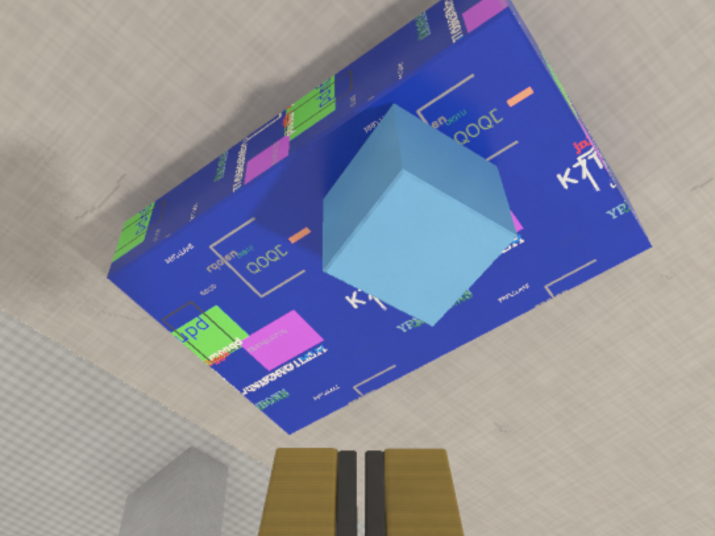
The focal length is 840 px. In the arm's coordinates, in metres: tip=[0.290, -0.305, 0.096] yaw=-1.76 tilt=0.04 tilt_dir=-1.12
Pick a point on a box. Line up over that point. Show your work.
Box: at (274, 183)
Going straight down, the gripper lands at: (348, 148)
Error right in the picture ≈ -0.017 m
Error up in the picture ≈ -0.008 m
Picture right, in the arm's axes = (cos(yaw), sin(yaw)) = (cos(-1.76), sin(-1.76)) = (-0.188, -0.982)
Picture up, in the arm's axes = (-sin(yaw), cos(yaw)) = (0.982, -0.188)
Move = error right * picture right + error up * picture up = -0.017 * (-0.188, -0.982) + (-0.008) * (0.982, -0.188) = (-0.005, 0.018) m
Goal = tip + move = (0.290, -0.305) + (-0.005, 0.018) = (0.285, -0.287) m
Length of the move = sqrt((-0.005)^2 + 0.018^2) = 0.019 m
Lined up already (within 0.02 m)? 0.019 < 0.02, so yes
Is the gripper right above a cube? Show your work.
Cube: at (415, 217)
Going straight down, the gripper lands at: (348, 148)
Error right in the picture ≈ 0.012 m
Error up in the picture ≈ 0.000 m
Picture right, in the arm's axes = (cos(yaw), sin(yaw)) = (cos(-1.76), sin(-1.76)) = (-0.188, -0.982)
Picture up, in the arm's axes = (-sin(yaw), cos(yaw)) = (0.982, -0.188)
Move = error right * picture right + error up * picture up = 0.012 * (-0.188, -0.982) + 0.000 * (0.982, -0.188) = (-0.002, -0.012) m
Goal = tip + move = (0.290, -0.305) + (-0.002, -0.012) = (0.288, -0.317) m
Length of the move = sqrt((-0.002)^2 + (-0.012)^2) = 0.012 m
Lined up (within 0.02 m)? 0.012 < 0.02, so yes
